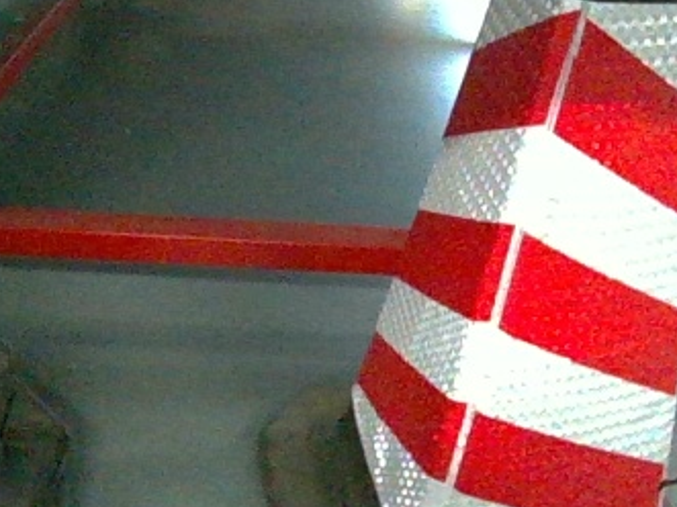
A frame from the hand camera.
Depth of the red-and-white striped cone at x=549, y=252 from the viewer, in inches? Format: JSON
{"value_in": 19.7}
For this image, determine the depth of the point at x=471, y=133. Use inches. Format: JSON
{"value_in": 21.3}
How far from the camera would you say the point at x=536, y=39 is, in inches? Format: JSON
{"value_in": 18.3}
What is the Euclidean distance between the red-and-white striped cone at x=549, y=252 and the point at x=313, y=473, in inches? Format: JSON
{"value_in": 14.6}
quick q: the point at x=536, y=424 under 30 inches from the cam? Format: JSON
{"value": true}
Depth order question: does the point at x=510, y=375 come after the point at x=401, y=405 going away from the camera? Format: JSON
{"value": false}
Is the point at x=313, y=473 or is the point at x=655, y=219 the farther one from the camera? Format: JSON
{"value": "point at x=313, y=473"}
If I drew a straight line from the point at x=471, y=133 to the point at x=655, y=219, how long would it be, in inches? Format: JSON
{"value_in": 4.8}
